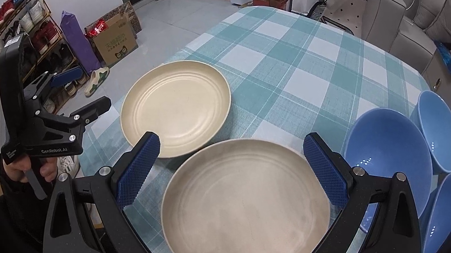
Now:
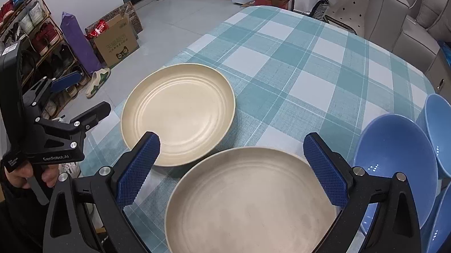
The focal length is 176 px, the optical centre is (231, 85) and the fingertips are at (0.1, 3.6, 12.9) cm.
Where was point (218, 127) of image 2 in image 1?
[214, 121]
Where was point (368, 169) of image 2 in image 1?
[363, 165]
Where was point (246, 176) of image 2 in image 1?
[240, 168]
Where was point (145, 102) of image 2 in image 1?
[144, 97]
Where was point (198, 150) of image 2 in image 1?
[195, 142]
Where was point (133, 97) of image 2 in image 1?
[132, 93]
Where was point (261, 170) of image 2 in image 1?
[256, 162]
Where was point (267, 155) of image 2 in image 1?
[261, 148]
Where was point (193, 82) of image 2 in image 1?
[190, 78]
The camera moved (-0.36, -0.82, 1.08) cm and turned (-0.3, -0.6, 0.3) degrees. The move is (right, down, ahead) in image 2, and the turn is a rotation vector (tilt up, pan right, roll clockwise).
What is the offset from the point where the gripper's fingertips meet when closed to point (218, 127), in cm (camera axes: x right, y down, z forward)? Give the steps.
In image 1: (214, 121)
Lens distortion: small
With the camera's turn undone = (214, 121) rotated by (0.3, 0.6, -0.3) degrees = (216, 120)
Parallax in y = 120 - 127 = -7 px, too small to triangulate
Depth ≈ 24.8 cm
Right of the camera ≈ -1.8 cm
Down from the camera ≈ 6.1 cm
From the fingertips = (right, down, depth) - fingertips = (-1.8, 6.1, 24.8) - (0.1, 3.6, 12.9) = (-1.9, 2.5, 11.9) cm
Between the fingers? no
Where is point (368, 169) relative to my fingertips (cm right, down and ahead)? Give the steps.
In image 1: (363, 165)
Lens distortion: too large to triangulate
Depth ≈ 16.0 cm
Right of the camera ≈ 18.4 cm
Down from the camera ≈ 11.3 cm
From the fingertips = (right, down, depth) - fingertips = (18.4, 11.3, 16.0) - (0.1, 3.6, 12.9) = (18.3, 7.7, 3.1) cm
Between the fingers? no
